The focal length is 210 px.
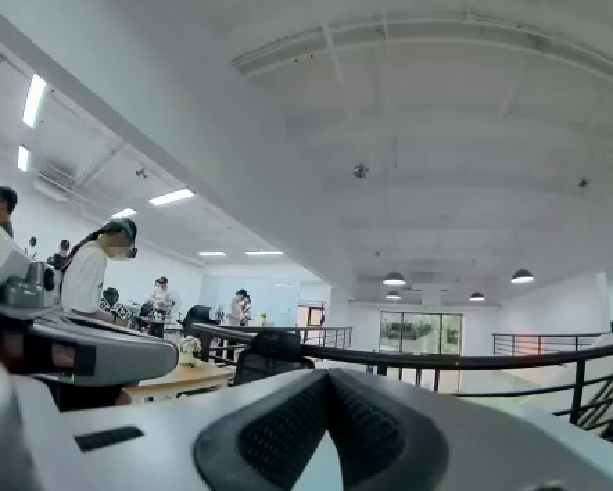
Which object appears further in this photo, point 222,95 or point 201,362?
point 222,95

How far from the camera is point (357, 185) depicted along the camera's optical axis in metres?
3.672

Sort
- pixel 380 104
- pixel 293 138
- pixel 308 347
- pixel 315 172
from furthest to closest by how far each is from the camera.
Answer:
pixel 315 172 > pixel 293 138 > pixel 380 104 > pixel 308 347

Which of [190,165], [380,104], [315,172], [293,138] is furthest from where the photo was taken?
[315,172]

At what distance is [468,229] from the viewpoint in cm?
390.6

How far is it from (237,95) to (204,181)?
37.47 inches

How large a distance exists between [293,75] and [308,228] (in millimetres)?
2310

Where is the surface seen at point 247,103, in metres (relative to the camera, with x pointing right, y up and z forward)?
(-0.622, 1.459, 1.950)

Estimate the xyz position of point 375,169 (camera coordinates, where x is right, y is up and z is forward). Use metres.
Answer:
(1.091, 1.248, 3.222)

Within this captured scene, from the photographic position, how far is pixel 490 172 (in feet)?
8.377

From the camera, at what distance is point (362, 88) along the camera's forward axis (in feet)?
6.559

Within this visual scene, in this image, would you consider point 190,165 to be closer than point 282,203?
Yes

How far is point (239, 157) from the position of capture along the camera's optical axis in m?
1.981

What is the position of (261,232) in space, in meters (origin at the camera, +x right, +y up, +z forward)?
(-0.543, 0.162, 2.521)

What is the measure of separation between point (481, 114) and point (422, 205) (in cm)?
218.3

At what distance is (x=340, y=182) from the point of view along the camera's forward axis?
3.666 m

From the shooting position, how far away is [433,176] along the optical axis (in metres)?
3.035

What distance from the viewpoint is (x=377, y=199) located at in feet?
12.851

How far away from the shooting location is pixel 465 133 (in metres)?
2.138

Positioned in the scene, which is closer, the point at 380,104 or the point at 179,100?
the point at 179,100

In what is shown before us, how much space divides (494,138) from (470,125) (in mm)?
426

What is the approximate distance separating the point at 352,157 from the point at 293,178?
967mm

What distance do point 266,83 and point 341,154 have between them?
1466 mm
